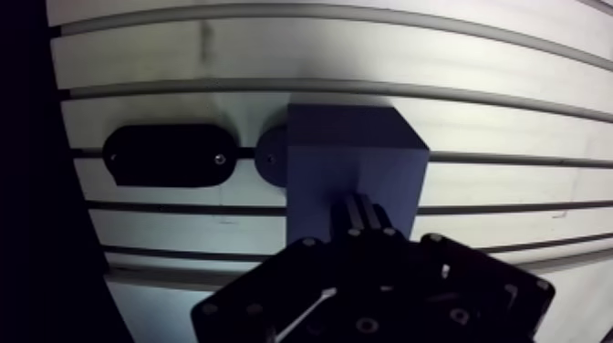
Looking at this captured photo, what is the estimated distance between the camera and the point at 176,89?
232 mm

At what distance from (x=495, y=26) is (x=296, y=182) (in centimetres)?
18.1

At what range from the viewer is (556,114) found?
23.4 centimetres

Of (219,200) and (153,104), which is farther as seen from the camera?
(219,200)

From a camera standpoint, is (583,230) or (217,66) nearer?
(217,66)

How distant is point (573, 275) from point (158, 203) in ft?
1.553

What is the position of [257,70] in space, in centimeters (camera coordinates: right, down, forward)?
(-2.3, -6.8, 22.1)

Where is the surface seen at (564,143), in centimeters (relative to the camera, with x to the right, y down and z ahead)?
(24.4, -2.8, 24.6)

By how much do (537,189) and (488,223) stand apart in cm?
6.0

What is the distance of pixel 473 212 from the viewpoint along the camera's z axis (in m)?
0.281

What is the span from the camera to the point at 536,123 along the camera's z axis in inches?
9.35

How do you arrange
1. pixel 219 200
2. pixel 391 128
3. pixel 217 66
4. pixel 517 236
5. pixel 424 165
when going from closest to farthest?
pixel 424 165 → pixel 391 128 → pixel 217 66 → pixel 219 200 → pixel 517 236

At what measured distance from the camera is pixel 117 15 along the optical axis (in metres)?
0.202

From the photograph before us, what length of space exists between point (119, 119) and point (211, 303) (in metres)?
0.190

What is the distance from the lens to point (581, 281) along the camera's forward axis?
328mm

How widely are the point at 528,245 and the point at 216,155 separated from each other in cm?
32.5

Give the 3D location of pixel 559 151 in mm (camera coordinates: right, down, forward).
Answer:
(241, -21, 250)

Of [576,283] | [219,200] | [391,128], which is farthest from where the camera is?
[576,283]

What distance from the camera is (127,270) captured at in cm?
30.6

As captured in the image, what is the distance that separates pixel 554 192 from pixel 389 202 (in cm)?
21.8

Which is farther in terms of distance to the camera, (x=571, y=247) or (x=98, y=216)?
(x=571, y=247)

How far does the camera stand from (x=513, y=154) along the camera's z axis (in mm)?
251

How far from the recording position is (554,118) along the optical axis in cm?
23.5
